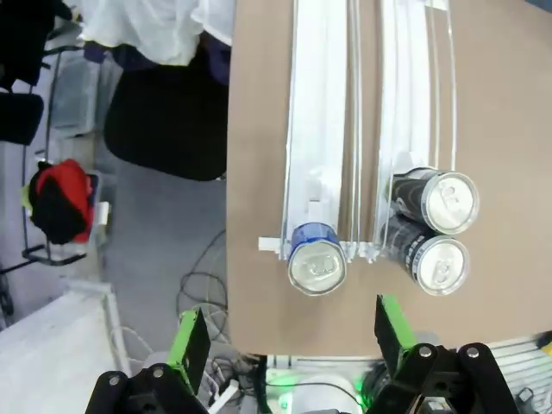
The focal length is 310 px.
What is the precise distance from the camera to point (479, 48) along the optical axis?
0.346 m

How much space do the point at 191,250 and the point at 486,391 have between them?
4.478 feet

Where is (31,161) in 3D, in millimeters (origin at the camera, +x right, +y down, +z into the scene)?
(-1360, -281, 1350)

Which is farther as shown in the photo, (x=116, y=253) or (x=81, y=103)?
(x=116, y=253)

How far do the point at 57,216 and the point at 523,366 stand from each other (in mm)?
1727

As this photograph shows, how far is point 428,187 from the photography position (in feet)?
0.817

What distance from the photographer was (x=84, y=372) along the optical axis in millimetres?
1161

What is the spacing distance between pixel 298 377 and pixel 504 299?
0.412m

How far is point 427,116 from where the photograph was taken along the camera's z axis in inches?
14.32

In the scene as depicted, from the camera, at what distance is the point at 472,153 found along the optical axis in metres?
0.372

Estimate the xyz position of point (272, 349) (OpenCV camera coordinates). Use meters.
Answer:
(-0.005, 0.205, 0.439)

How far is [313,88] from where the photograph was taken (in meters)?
0.370

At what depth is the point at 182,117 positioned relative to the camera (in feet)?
2.908

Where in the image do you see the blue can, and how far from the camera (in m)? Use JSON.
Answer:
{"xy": [316, 260], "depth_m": 0.264}

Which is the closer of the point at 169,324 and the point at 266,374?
the point at 266,374

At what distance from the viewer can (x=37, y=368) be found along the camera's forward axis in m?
0.870

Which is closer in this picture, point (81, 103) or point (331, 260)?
point (331, 260)

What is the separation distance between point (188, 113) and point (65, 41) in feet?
3.740
